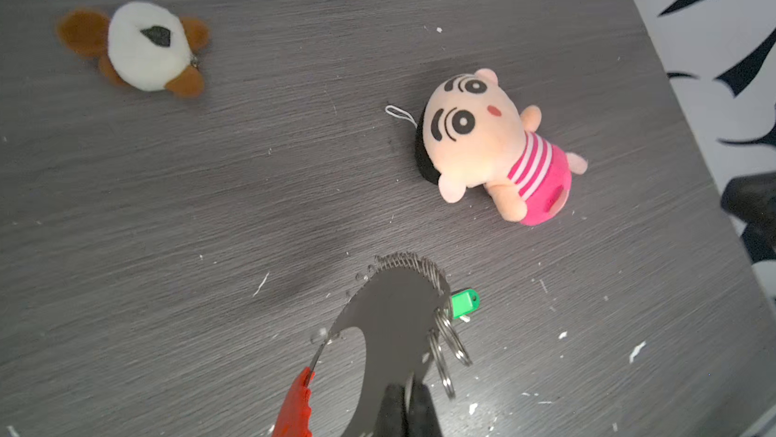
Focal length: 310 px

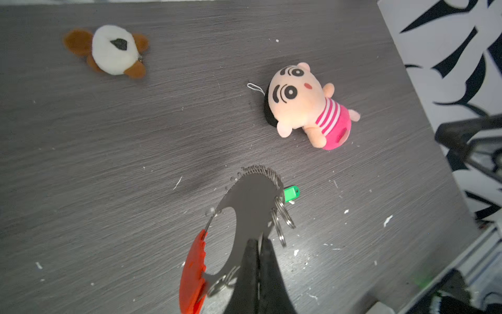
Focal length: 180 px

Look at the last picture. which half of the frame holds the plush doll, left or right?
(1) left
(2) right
(1)
